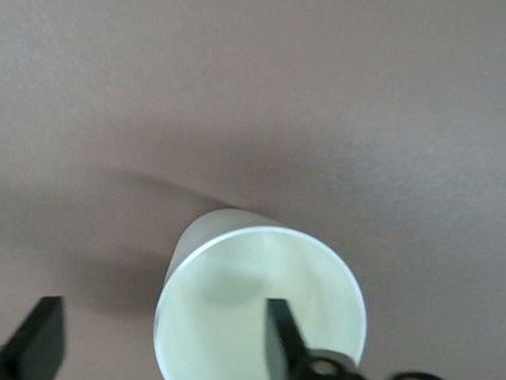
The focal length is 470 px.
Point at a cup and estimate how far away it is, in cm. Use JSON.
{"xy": [235, 260], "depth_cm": 24.8}
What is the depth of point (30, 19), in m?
0.229
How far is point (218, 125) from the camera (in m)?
0.242
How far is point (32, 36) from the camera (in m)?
0.230
